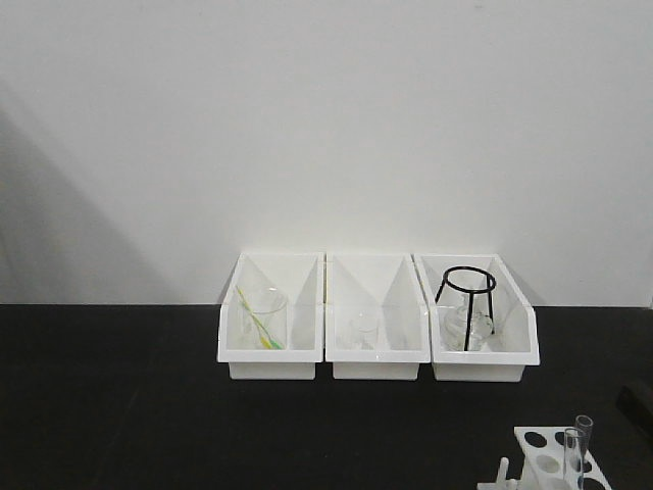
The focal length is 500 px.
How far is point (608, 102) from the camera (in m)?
0.81
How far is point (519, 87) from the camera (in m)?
0.81
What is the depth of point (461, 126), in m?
0.83
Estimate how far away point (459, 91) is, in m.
0.81
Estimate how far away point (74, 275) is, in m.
0.94
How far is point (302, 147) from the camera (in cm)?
84.4
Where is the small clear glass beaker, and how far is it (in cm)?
(363, 332), 87.5 cm
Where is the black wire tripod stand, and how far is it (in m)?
(465, 266), 0.910 m
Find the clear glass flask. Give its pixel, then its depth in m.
(455, 327), 0.875 m
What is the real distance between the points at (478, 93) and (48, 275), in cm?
83.4
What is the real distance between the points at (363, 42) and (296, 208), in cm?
29.4
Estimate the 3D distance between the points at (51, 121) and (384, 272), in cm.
61.9
